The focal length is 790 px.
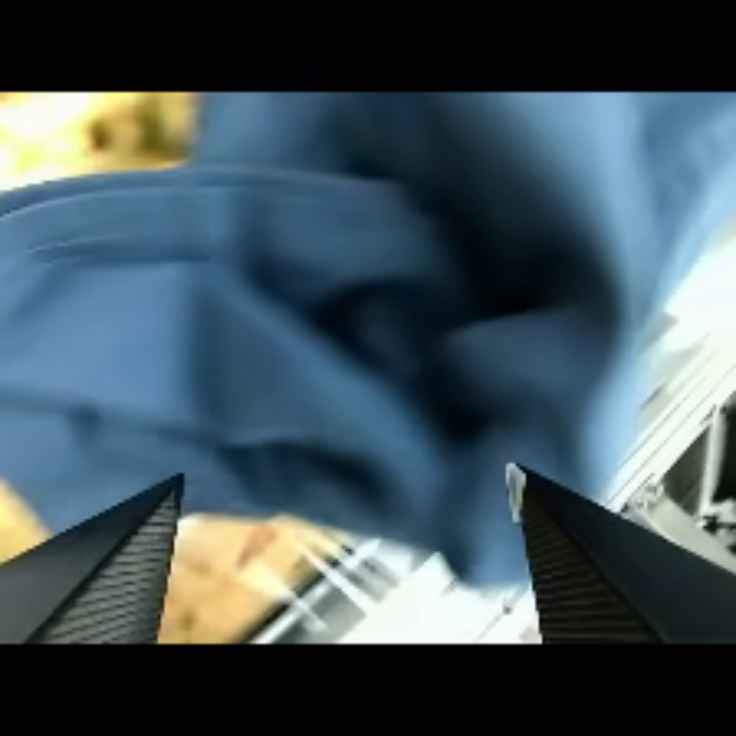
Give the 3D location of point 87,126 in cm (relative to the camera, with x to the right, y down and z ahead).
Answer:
(-7.8, -7.8, 24.1)

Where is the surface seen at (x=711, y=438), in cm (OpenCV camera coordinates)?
(30.3, 4.8, 64.9)

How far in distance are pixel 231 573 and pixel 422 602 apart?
0.493ft

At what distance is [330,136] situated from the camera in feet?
0.90

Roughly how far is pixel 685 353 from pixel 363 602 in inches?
12.79

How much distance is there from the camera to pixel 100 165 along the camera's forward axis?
0.813ft

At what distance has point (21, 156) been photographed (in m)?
0.23

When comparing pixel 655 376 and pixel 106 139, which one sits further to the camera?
pixel 655 376

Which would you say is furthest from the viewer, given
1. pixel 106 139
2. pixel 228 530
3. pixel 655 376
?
pixel 655 376

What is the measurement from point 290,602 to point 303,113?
0.766ft

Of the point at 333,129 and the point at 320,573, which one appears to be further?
the point at 320,573

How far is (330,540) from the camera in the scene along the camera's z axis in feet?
1.29

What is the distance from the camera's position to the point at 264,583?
0.37 meters

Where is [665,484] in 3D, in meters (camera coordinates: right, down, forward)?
(0.261, 0.084, 0.639)

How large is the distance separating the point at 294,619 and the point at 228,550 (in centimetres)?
7.1

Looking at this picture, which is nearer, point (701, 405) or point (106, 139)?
point (106, 139)

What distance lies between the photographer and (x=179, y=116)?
0.26 meters

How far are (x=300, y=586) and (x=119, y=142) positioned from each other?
0.759 ft

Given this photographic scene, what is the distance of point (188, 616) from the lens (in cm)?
34.7

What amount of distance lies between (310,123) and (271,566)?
20.3cm

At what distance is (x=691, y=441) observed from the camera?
0.62 meters

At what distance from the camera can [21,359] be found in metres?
0.26

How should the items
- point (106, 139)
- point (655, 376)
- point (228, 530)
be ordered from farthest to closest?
1. point (655, 376)
2. point (228, 530)
3. point (106, 139)
